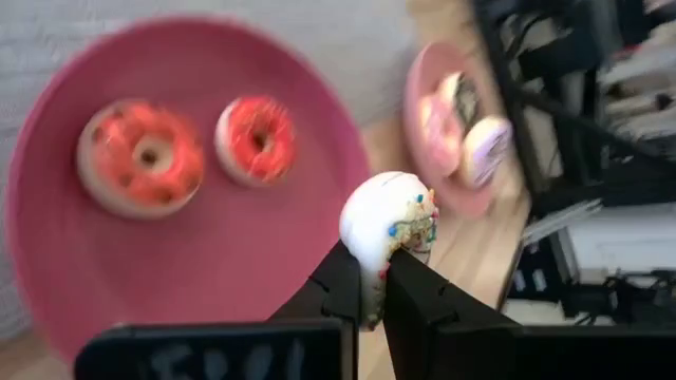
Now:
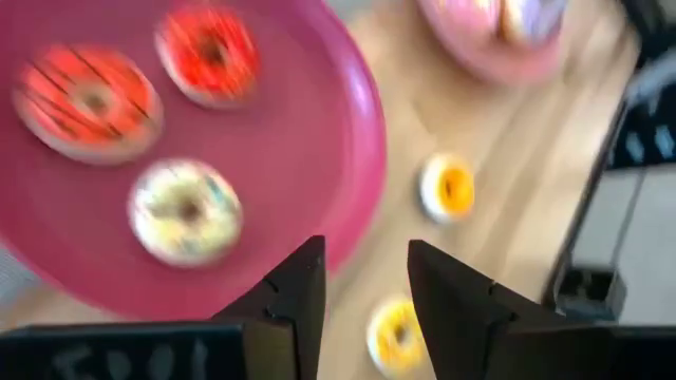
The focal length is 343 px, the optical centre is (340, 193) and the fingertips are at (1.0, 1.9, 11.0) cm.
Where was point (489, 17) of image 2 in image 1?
[454, 160]
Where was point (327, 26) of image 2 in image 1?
[345, 135]
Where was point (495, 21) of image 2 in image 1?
[456, 164]
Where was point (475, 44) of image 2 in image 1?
[440, 177]
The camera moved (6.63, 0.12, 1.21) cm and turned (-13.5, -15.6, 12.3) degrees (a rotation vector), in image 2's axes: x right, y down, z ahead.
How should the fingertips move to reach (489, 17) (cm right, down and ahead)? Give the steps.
In image 1: (454, 160)
Lens distortion: small
With the camera's turn undone = (454, 160) rotated by (13.5, 15.6, -12.3) degrees = (561, 23)
Parallax in x = 561 - 489 = 72 px
Pixels from centre = 561 - 340 = 221 px
Depth = (focal length * move right - pixels from centre * move ahead) / parallax = (343 * 6.63 - 221 * 1.21) / 72 = (2274.09 - 267.41) / 72 = 2006.68 / 72 = 27.9 cm
Right of the camera ~ 12.2 cm
Down from the camera ~ -14.6 cm
Offset = (right, down, depth) - fingertips = (12.2, -14.6, 27.9) - (1.0, 1.9, 11.0) = (11.2, -16.5, 16.9) cm
Is that point where the fingertips would close? no
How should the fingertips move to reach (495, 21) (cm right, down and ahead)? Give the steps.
In image 1: (456, 164)
Lens distortion: small
With the camera's turn undone = (456, 164) rotated by (13.5, 15.6, -12.3) degrees = (564, 27)
Parallax in x = 564 - 495 = 69 px
Pixels from centre = 564 - 340 = 224 px
Depth = (focal length * move right - pixels from centre * move ahead) / parallax = (343 * 6.63 - 224 * 1.21) / 69 = (2274.09 - 271.04) / 69 = 2003.05 / 69 = 29.0 cm
Right of the camera ~ 13.3 cm
Down from the camera ~ -14.7 cm
Offset = (right, down, depth) - fingertips = (13.3, -14.7, 29.0) - (1.0, 1.9, 11.0) = (12.3, -16.6, 18.0) cm
Is that point where the fingertips would close? no
